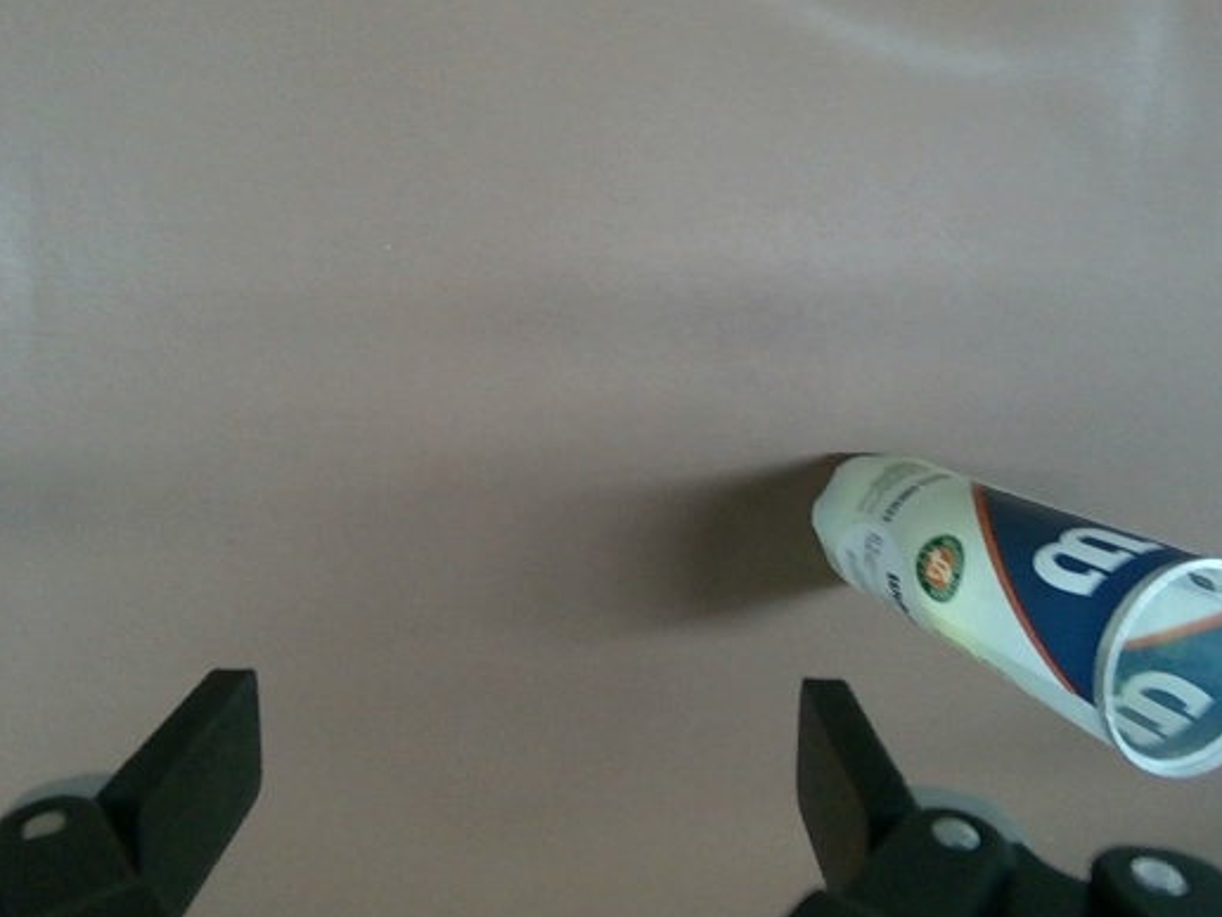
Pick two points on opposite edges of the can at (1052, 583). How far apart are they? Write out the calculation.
True span ≈ 7.0 cm
Opposite edges: (1020, 685), (1075, 514)
Span in pixels = √((1075 - 1020)² + (685 - 514)²) = 180 px
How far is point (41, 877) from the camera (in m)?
0.088
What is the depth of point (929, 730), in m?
0.535
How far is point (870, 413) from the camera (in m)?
0.501
